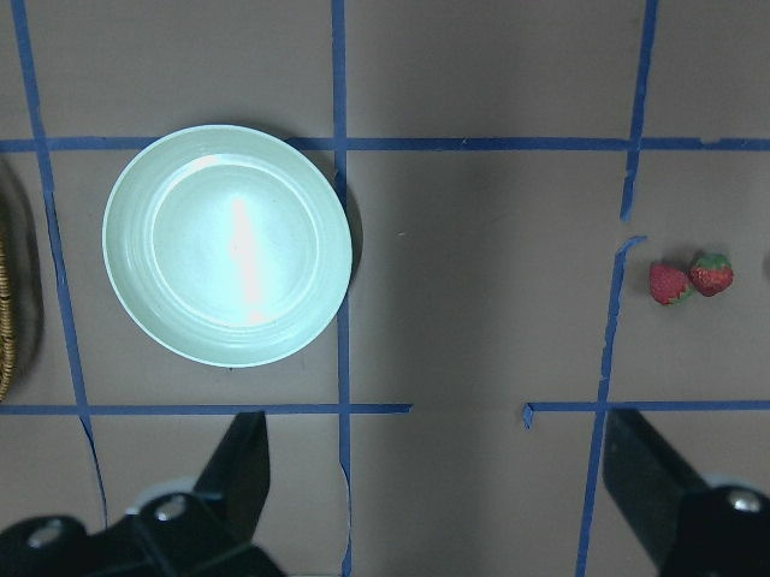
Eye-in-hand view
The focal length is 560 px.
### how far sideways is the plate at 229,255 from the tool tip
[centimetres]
Left by 15.7 centimetres

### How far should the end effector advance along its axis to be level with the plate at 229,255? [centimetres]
31.4 centimetres

